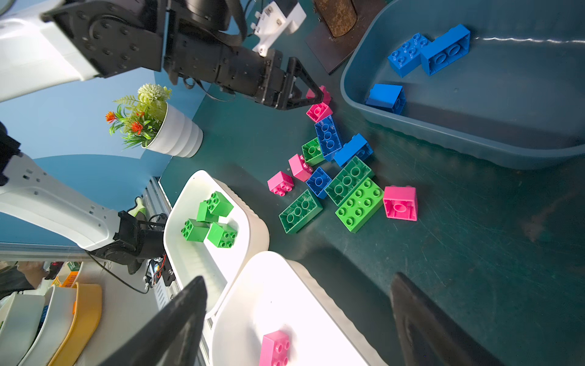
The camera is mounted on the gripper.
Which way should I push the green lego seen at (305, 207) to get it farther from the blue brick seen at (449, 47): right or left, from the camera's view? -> left
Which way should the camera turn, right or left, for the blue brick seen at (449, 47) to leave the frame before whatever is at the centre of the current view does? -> left
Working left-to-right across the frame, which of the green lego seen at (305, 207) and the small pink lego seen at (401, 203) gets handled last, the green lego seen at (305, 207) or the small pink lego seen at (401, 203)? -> the small pink lego
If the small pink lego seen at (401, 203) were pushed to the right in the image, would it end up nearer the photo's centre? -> no
